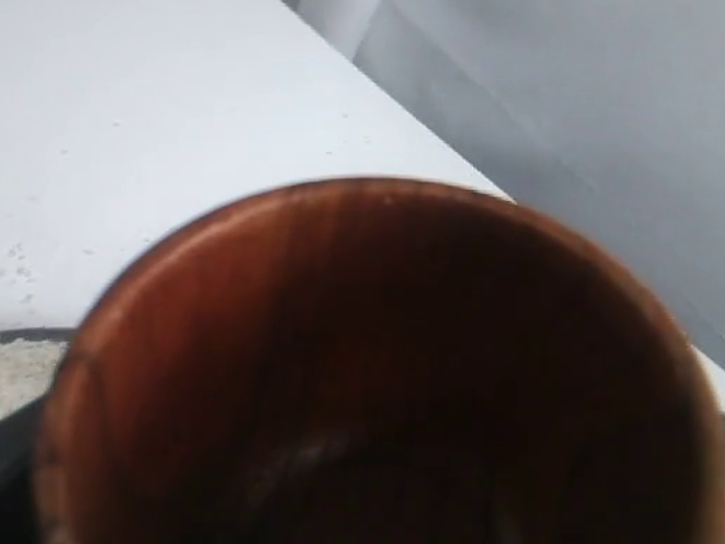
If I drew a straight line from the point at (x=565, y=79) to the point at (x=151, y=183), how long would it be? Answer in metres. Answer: 0.39 metres.
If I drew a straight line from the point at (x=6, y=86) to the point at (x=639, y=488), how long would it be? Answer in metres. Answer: 0.47 metres.
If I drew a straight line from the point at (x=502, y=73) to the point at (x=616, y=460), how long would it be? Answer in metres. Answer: 0.63 metres.
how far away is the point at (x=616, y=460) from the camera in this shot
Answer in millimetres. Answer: 91 millimetres.
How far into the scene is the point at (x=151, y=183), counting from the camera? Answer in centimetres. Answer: 44 centimetres.
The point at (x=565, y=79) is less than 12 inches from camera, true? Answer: Nope.
